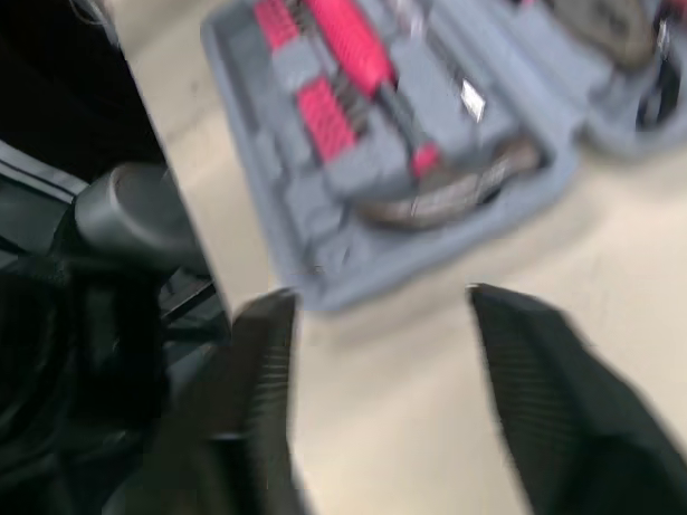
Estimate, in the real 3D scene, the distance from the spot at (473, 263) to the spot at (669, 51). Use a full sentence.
Going straight from the spot at (473, 263) to the spot at (669, 51) covers 10.4 centimeters.
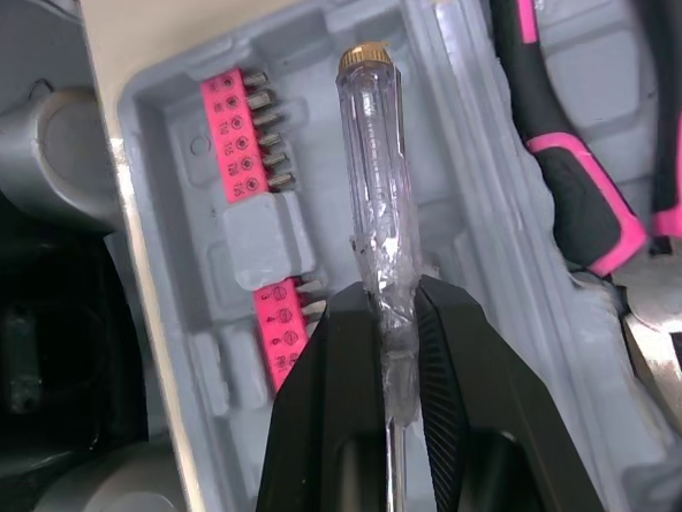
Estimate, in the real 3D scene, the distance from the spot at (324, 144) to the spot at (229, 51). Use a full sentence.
Going straight from the spot at (324, 144) to the spot at (229, 51) covers 4.7 centimeters.
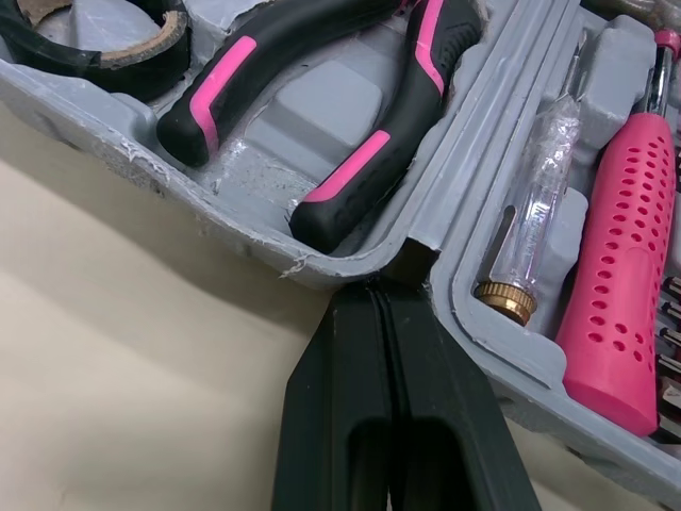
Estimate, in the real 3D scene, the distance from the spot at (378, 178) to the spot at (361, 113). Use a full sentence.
Going straight from the spot at (378, 178) to the spot at (361, 113) covers 2.9 centimeters.
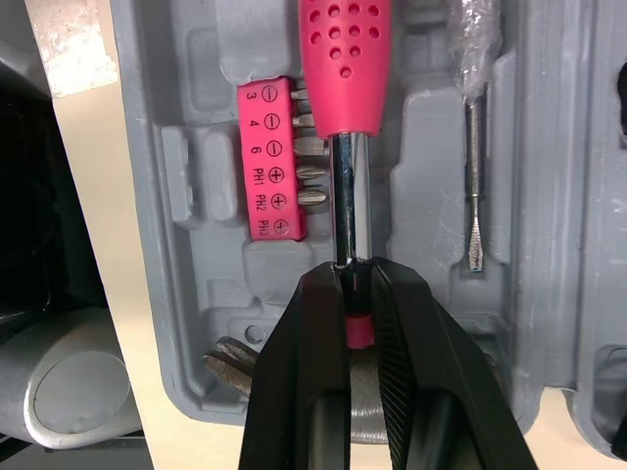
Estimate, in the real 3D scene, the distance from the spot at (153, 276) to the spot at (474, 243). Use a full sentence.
Going straight from the spot at (153, 276) to the spot at (474, 243) covers 10.3 centimeters.
